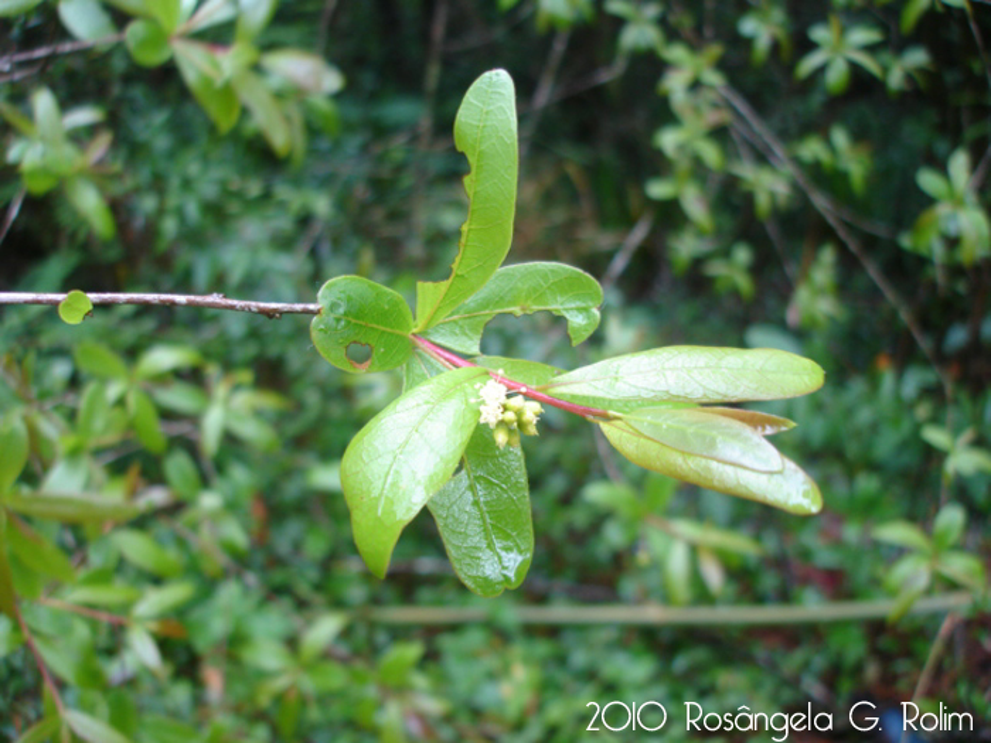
longest extent of the pink stem @ 511,382: 1.7 in
the leaf cluster rosette @ 600,392 physical width: 3.7 in
the leaf cluster rosette @ 600,392 distance from viewpoint: 4.8 in
the small white flower cluster @ 507,413 breadth: 0.4 in
the green leaf @ 691,377 real-world length: 2.0 in
